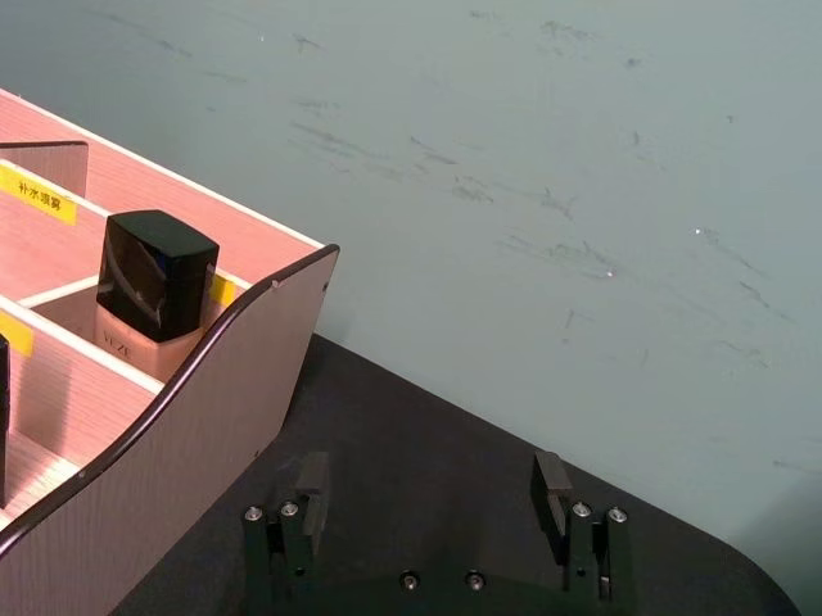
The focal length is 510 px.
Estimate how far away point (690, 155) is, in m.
0.327
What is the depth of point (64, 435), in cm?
20.7
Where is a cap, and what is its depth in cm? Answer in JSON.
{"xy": [158, 263], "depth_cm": 18.9}
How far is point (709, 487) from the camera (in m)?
0.402
